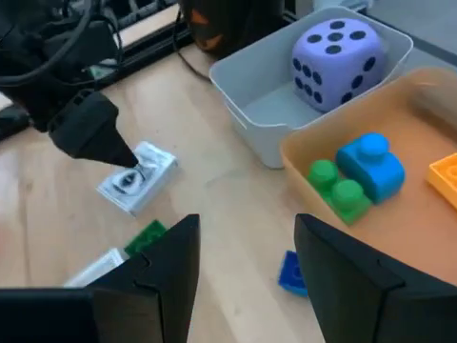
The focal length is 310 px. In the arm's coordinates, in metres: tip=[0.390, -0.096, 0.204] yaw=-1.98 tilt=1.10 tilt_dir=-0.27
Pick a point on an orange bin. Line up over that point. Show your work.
Orange bin: at (445, 113)
Going straight down, the gripper lands: below the picture
Error right in the picture ~ 0.189 m
Error up in the picture ~ 0.197 m
Picture right, in the arm's axes = (cos(yaw), sin(yaw)) = (cos(-1.98), sin(-1.98)) = (-0.398, -0.917)
Picture up, in the arm's axes = (-sin(yaw), cos(yaw)) = (0.917, -0.398)
Move = error right * picture right + error up * picture up = 0.189 * (-0.398, -0.917) + 0.197 * (0.917, -0.398) = (0.105, -0.252) m
Target = tip + move = (0.390, -0.096) + (0.105, -0.252) = (0.495, -0.348) m
Length of the move = sqrt(0.105**2 + (-0.252)**2) = 0.273 m
Lined up already (within 0.02 m)? 0.273 >= 0.02, so no
